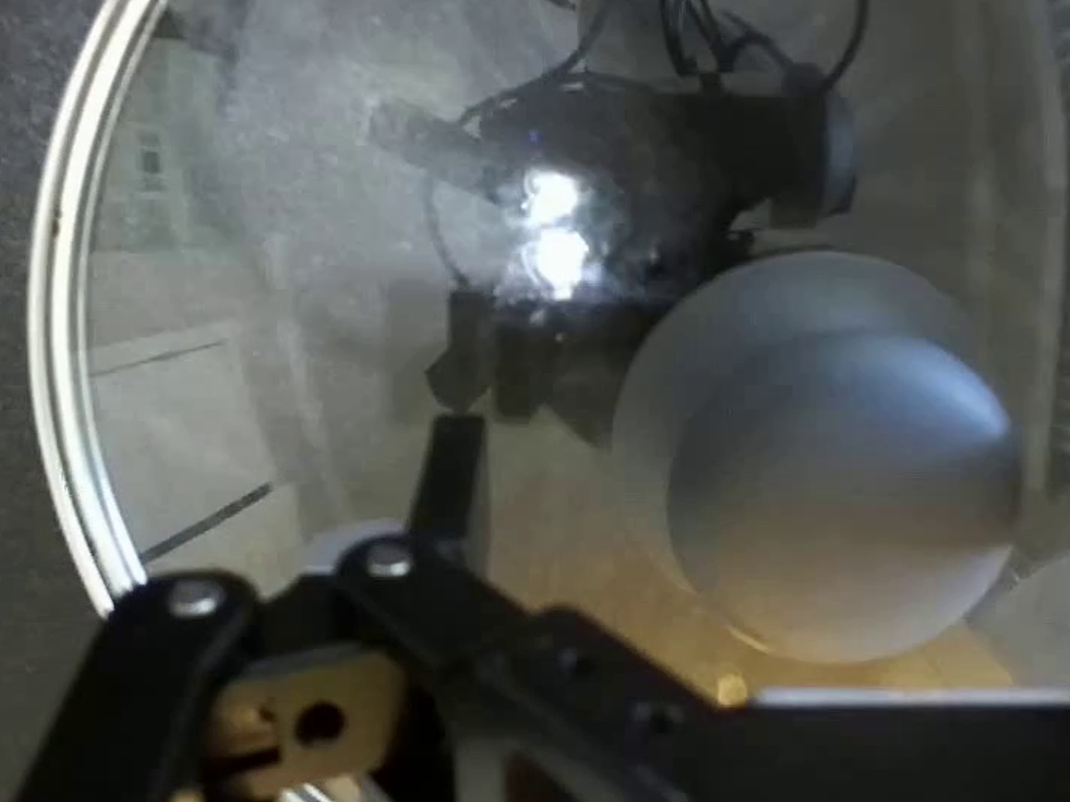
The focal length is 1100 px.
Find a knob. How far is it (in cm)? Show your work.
Position in the image: (839, 493)
Opposite edges: (670, 483), (1015, 508)
Apparent span = √((1015 − 670)² + (508 − 483)²) = 346 px
Real span ≈ 4.9 cm
Depth = focal length × real span ÷ apparent span = 1100 × 4.9 ÷ 346 = 15.6 cm
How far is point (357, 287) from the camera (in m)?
0.20
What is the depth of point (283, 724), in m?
0.11
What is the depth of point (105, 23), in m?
0.18
